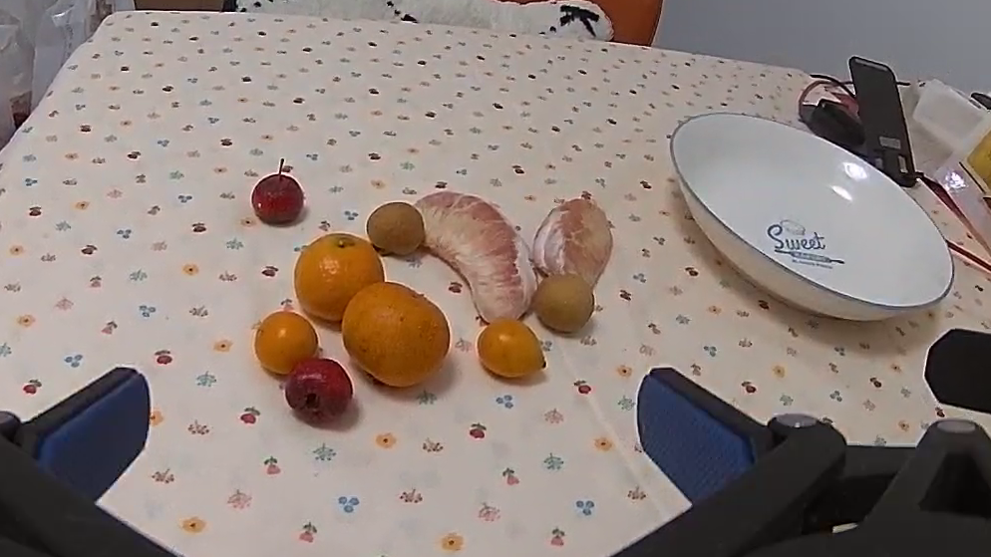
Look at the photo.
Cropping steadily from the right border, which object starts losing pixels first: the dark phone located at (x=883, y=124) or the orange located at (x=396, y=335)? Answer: the dark phone
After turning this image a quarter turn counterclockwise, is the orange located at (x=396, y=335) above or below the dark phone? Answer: below
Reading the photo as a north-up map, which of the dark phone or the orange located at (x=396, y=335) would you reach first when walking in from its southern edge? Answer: the orange
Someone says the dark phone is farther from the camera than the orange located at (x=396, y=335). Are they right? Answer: yes
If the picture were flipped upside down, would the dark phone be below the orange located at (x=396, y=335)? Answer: yes
